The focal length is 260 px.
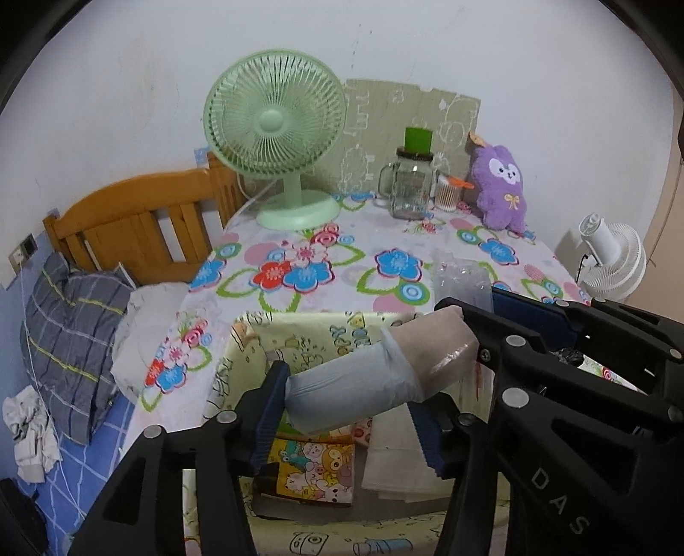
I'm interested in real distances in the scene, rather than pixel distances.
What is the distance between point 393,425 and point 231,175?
23.50 inches

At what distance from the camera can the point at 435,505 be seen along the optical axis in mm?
139

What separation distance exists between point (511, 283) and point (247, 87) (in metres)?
0.501

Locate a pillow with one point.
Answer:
(72, 334)

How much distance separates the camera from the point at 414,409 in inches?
3.49

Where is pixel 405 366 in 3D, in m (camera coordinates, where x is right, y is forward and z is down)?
(0.020, 0.084, 0.023)

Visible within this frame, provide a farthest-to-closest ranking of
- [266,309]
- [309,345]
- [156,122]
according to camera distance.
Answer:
[156,122] → [266,309] → [309,345]

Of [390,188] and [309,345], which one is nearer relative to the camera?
[309,345]

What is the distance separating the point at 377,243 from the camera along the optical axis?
44.2cm

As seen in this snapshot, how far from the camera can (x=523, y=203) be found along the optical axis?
478 mm

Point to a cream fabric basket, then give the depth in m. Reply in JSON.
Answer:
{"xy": [299, 337], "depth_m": 0.197}

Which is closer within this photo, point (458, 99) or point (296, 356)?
point (296, 356)

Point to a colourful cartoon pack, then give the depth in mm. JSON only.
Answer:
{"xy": [316, 471], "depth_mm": 163}

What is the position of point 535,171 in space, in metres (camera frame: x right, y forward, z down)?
(0.537, 0.530, -0.359)

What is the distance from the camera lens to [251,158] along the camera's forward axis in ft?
1.117

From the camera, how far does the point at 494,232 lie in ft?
1.629

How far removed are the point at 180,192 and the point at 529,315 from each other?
2.383 ft

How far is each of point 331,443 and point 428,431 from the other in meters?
0.130

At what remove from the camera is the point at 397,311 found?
1.072ft

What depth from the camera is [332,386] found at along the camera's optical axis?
0.311 feet
